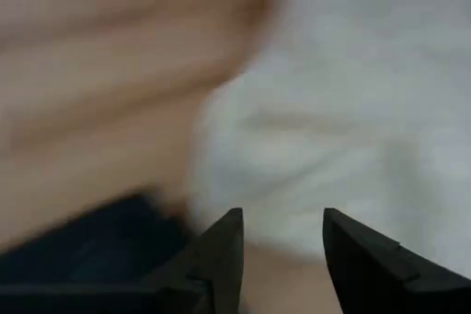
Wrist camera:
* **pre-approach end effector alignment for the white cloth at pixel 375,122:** 3 inches to the right / 0 inches up.
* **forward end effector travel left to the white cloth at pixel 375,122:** 6 inches.
